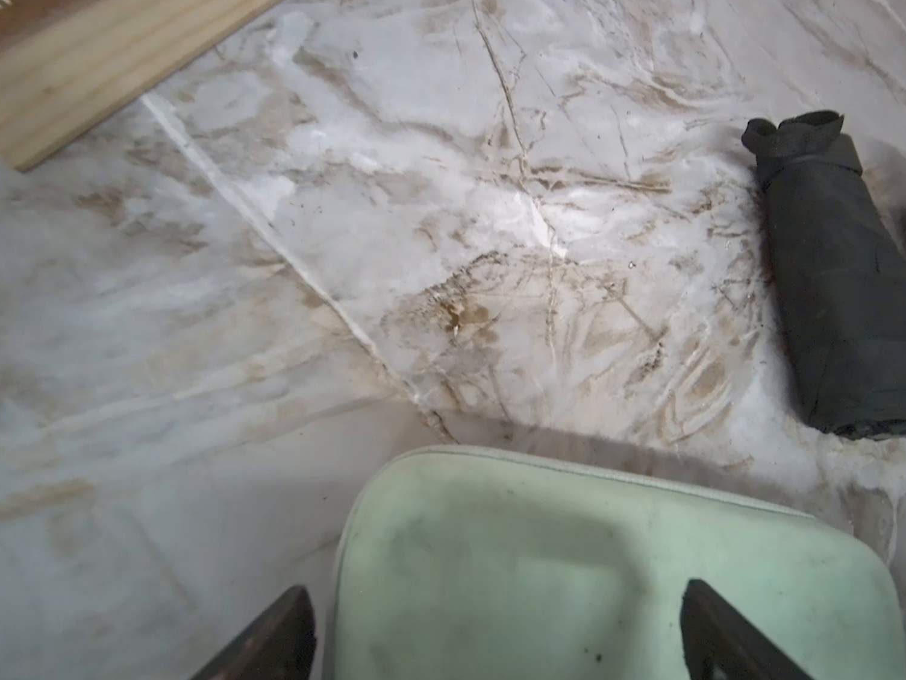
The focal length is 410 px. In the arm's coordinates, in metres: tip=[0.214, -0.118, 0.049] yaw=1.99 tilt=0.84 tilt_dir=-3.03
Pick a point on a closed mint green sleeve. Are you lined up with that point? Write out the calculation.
Closed mint green sleeve: pixel (587, 592)
Where the gripper would land if lowered straight down: (500, 603)
Error right in the picture ~ 0.021 m
Error up in the picture ~ 0.002 m
Picture right, in the arm's axes = (cos(yaw), sin(yaw)) = (cos(1.99), sin(1.99)) = (-0.407, 0.913)
Picture up, in the arm's axes = (-sin(yaw), cos(yaw)) = (-0.913, -0.407)
Move = error right * picture right + error up * picture up = 0.021 * (-0.407, 0.913) + 0.002 * (-0.913, -0.407) = (-0.010, 0.018) m
Goal = tip + move = (0.214, -0.118) + (-0.010, 0.018) = (0.204, -0.100) m
Distance to move = sqrt((-0.010)**2 + 0.018**2) = 0.021 m
Lined up (within 0.02 m)? 0.021 >= 0.02, so no
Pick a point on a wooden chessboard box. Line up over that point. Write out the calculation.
Wooden chessboard box: pixel (53, 73)
Where the gripper would land if lowered straight down: (500, 603)
Error right in the picture ~ -0.130 m
Error up in the picture ~ 0.135 m
Picture right, in the arm's axes = (cos(yaw), sin(yaw)) = (cos(1.99), sin(1.99)) = (-0.407, 0.913)
Picture up, in the arm's axes = (-sin(yaw), cos(yaw)) = (-0.913, -0.407)
Move = error right * picture right + error up * picture up = -0.130 * (-0.407, 0.913) + 0.135 * (-0.913, -0.407) = (-0.070, -0.174) m
Goal = tip + move = (0.214, -0.118) + (-0.070, -0.174) = (0.144, -0.292) m
Distance to move = sqrt((-0.070)**2 + (-0.174)**2) = 0.188 m
Already lined up (within 0.02 m)? 0.188 >= 0.02, so no
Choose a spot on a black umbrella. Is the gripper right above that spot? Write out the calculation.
Black umbrella: pixel (837, 291)
Where the gripper would land if lowered straight down: (500, 603)
Error right in the picture ~ 0.160 m
Error up in the picture ~ 0.107 m
Picture right, in the arm's axes = (cos(yaw), sin(yaw)) = (cos(1.99), sin(1.99)) = (-0.407, 0.913)
Picture up, in the arm's axes = (-sin(yaw), cos(yaw)) = (-0.913, -0.407)
Move = error right * picture right + error up * picture up = 0.160 * (-0.407, 0.913) + 0.107 * (-0.913, -0.407) = (-0.163, 0.103) m
Goal = tip + move = (0.214, -0.118) + (-0.163, 0.103) = (0.051, -0.015) m
Distance to move = sqrt((-0.163)**2 + 0.103**2) = 0.193 m
Lined up (within 0.02 m)? 0.193 >= 0.02, so no
